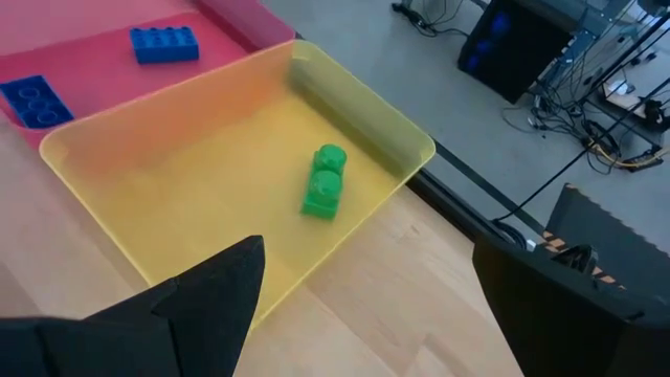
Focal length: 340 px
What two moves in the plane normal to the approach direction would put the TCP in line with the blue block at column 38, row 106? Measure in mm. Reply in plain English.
254 mm left and 24 mm up to line up with the blue block at column 38, row 106.

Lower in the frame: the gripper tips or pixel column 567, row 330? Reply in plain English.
In the frame, pixel column 567, row 330 appears lower than the gripper tips.

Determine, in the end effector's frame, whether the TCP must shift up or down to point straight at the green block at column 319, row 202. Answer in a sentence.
In the gripper's frame, the vertical direction toward the green block at column 319, row 202 is down.

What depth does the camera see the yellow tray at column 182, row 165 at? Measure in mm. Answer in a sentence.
The yellow tray sits about 304 mm away.

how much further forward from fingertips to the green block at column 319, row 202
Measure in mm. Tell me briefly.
Around 178 mm to go.

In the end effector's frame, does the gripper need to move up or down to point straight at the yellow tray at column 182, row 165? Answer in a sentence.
To aim directly at the yellow tray at column 182, row 165, the end effector must shift, in its own frame, down.

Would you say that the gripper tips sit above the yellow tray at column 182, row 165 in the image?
No.

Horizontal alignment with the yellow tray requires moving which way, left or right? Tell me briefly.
Hmm, left.

